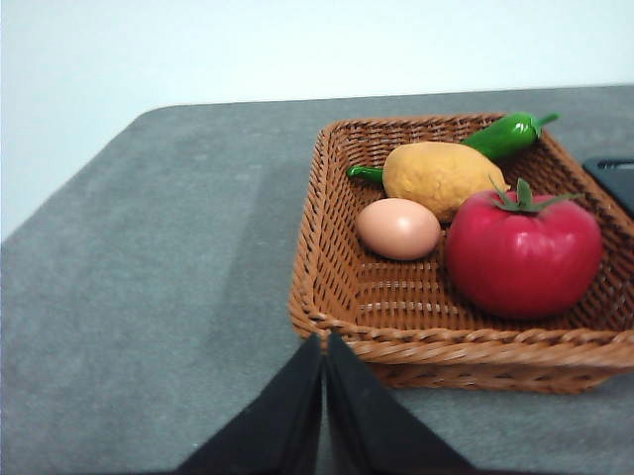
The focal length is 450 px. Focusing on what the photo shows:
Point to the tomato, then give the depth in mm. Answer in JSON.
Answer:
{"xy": [523, 252], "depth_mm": 235}

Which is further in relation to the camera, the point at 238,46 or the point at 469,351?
the point at 238,46

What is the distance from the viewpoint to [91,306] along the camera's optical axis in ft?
1.045

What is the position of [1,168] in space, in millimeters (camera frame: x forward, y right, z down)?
(732, -524, -113)

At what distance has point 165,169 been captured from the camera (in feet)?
1.679

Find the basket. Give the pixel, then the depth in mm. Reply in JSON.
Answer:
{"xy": [337, 298], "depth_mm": 268}

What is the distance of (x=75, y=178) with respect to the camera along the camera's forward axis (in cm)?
50.1

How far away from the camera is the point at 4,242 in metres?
0.393

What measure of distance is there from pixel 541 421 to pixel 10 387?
29.4 cm

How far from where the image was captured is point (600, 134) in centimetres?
54.1

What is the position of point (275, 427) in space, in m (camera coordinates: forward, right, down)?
(0.078, -0.008, 0.033)

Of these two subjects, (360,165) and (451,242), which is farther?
(360,165)

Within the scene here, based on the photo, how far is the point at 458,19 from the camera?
648mm

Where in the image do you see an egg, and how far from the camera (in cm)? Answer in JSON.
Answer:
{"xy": [397, 227], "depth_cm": 30.7}

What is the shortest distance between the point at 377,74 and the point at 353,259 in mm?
461

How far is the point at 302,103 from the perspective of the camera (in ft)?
2.315

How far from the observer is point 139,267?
35.5 centimetres

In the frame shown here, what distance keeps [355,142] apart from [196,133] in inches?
10.94

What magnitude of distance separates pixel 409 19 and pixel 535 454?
602mm

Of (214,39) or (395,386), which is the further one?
(214,39)
